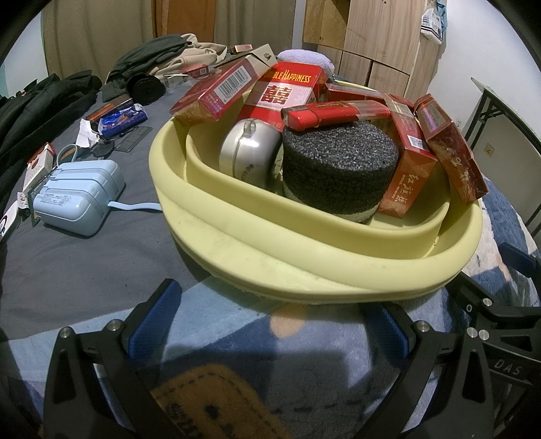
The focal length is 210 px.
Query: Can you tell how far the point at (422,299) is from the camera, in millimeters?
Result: 94 millimeters.
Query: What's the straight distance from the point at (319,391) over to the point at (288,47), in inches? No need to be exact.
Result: 93 inches.
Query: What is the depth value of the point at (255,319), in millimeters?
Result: 92 millimeters.
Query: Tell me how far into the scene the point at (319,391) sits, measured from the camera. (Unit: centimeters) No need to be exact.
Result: 7 centimeters.
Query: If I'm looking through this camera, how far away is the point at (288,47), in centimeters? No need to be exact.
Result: 154 centimeters.
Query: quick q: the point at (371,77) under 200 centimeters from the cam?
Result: Yes.
